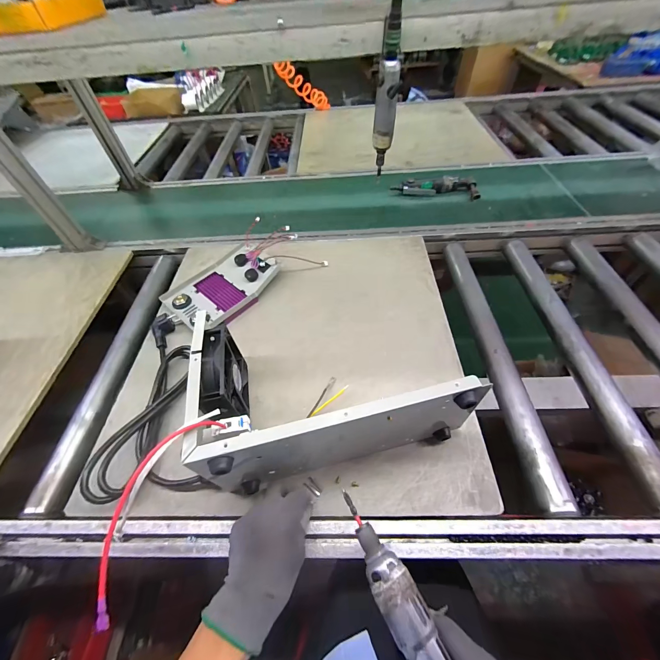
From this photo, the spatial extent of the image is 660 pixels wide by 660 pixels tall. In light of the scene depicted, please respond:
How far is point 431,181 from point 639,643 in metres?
1.353

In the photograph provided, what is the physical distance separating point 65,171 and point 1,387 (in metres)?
1.081

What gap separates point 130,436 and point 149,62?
0.635 meters

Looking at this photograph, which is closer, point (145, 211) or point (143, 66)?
point (143, 66)

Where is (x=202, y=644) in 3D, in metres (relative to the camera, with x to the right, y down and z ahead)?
(-0.118, 0.291, 0.277)

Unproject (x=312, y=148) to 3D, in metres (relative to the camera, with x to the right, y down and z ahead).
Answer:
(-0.067, -0.700, 1.150)

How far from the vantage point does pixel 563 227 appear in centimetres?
76.7

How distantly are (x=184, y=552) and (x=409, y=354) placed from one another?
1.433 ft

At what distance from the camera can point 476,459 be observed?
0.426m

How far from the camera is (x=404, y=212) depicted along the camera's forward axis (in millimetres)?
822

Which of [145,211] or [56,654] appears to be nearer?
[56,654]

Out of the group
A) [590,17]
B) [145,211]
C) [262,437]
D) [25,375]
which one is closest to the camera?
[262,437]

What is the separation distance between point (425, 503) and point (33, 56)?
39.79 inches

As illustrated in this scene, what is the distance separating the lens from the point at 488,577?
958 mm

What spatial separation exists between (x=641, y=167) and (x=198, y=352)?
134.9 cm

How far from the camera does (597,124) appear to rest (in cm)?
125.0

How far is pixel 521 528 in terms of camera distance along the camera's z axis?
1.230ft

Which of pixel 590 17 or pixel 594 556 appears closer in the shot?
pixel 594 556

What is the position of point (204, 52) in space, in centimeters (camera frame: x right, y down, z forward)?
(-21.8, -48.2, 52.0)

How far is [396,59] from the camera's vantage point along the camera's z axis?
0.504m

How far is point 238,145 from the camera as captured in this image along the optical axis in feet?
6.628

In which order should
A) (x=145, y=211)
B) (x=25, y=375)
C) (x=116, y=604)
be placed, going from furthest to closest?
(x=145, y=211), (x=116, y=604), (x=25, y=375)

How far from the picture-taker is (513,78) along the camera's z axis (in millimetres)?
1879
